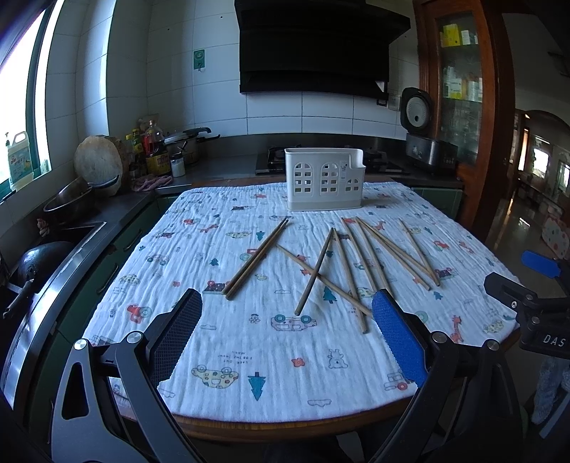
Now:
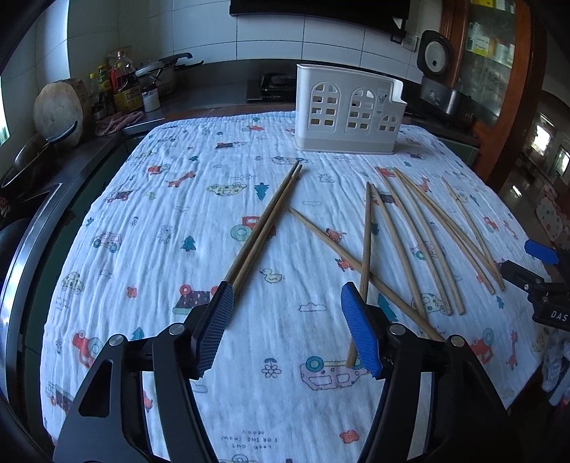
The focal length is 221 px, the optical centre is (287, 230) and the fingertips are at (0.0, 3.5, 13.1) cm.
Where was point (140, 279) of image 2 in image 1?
[183, 278]
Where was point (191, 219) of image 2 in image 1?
[216, 250]
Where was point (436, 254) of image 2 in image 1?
[375, 266]
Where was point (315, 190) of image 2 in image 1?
[294, 235]
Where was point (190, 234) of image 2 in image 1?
[215, 257]
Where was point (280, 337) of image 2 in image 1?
[262, 304]
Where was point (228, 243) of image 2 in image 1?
[238, 261]
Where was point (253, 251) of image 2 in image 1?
[252, 264]
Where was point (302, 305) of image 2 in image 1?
[276, 290]
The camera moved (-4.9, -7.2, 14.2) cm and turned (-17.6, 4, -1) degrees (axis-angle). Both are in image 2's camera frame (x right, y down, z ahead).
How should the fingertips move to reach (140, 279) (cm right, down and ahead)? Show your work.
In image 1: (183, 278)
Lens distortion: large, but it has little effect on this depth
Without the rotation = (183, 278) rotated by (17.6, -4, 1) degrees = (165, 208)
Shift in y = 208 - 279 = -71 px
Pixels from centre = 208 - 230 = -22 px
Depth = (focal length · move down - pixels from centre · move ahead) / shift = (221 · (-7.2) - (-22) · 14.2) / (-71) = (-1591.2 - (-312.4)) / (-71) = -1278.8 / (-71) = 18.0 cm
Right of the camera ≈ -14.6 cm
Down from the camera ≈ 4.9 cm
From the fingertips = (right, down, depth) - fingertips = (-14.6, 4.9, 18.0) - (0.0, 3.5, 13.1) = (-14.6, 1.4, 4.9) cm
Between the fingers? no
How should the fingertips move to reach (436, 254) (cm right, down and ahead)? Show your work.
In image 1: (375, 266)
Lens distortion: too large to triangulate
Estimated depth ≈ 20.7 cm
Right of the camera ≈ 16.9 cm
Down from the camera ≈ 2.8 cm
From the fingertips = (right, down, depth) - fingertips = (16.9, 2.8, 20.7) - (0.0, 3.5, 13.1) = (16.9, -0.7, 7.6) cm
Between the fingers? no
